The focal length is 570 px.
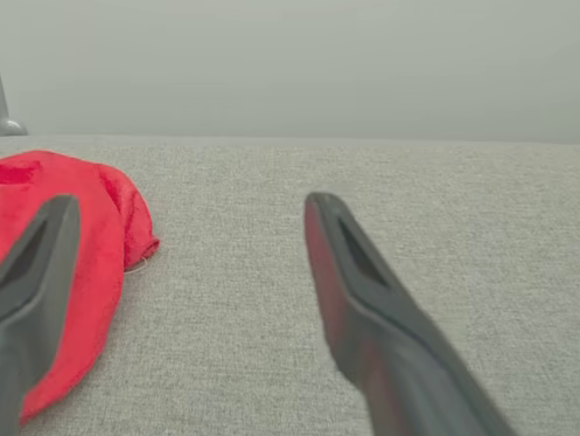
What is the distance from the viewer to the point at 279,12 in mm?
631

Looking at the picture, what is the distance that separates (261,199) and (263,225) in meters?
0.03

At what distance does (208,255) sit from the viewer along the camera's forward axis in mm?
334

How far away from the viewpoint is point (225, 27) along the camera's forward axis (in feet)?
2.10

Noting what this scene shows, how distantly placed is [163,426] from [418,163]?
0.28 metres

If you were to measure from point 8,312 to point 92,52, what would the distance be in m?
0.65

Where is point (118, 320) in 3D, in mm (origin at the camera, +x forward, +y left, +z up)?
(289, 88, -54)

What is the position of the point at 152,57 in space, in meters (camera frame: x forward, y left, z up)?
(0.659, 0.163, 0.194)

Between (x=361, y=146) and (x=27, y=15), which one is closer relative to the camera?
(x=361, y=146)

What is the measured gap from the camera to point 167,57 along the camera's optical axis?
2.164ft

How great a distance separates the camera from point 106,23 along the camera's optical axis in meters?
0.63

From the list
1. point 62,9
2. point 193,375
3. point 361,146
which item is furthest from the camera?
point 62,9

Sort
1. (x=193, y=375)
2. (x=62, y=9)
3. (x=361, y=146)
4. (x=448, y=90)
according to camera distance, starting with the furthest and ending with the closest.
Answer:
1. (x=448, y=90)
2. (x=62, y=9)
3. (x=361, y=146)
4. (x=193, y=375)

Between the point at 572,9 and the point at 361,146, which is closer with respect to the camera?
the point at 361,146

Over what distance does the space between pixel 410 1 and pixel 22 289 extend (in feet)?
2.06

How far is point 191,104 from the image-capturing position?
69.7 centimetres

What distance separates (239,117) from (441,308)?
45.0 centimetres

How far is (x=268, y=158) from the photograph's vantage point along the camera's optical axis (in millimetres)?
439

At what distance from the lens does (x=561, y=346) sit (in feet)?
1.00

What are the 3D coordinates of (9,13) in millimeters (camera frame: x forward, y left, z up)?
(620, 334, 248)

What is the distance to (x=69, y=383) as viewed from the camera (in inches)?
9.51
